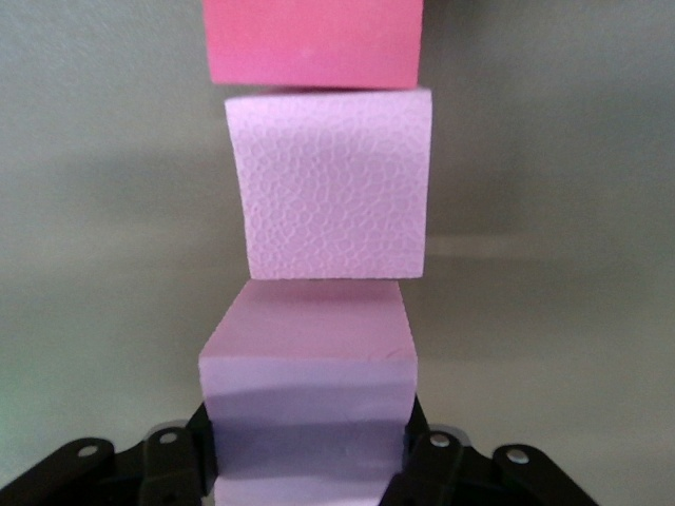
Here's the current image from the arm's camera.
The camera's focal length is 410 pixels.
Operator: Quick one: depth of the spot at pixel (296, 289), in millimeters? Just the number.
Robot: 155
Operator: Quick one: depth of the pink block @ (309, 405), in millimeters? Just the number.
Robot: 122
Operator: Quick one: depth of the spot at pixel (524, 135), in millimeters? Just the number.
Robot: 177
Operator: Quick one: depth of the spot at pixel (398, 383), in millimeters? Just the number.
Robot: 118
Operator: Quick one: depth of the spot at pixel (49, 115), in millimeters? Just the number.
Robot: 182
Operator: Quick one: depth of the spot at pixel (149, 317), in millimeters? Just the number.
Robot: 224
